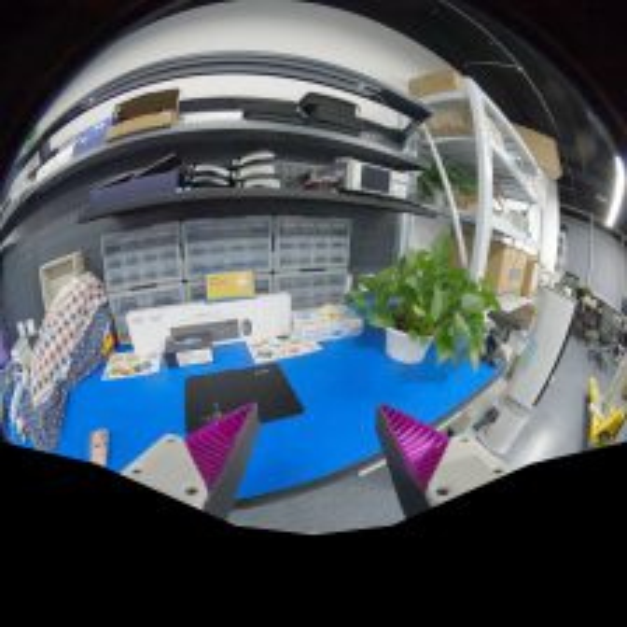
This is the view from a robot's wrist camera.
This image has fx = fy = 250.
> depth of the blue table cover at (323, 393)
22 inches
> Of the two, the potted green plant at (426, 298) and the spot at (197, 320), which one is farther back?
the spot at (197, 320)
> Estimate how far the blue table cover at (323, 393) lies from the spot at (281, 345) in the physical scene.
10 inches
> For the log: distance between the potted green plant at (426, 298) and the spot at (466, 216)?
23 inches
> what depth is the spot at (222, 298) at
27 inches
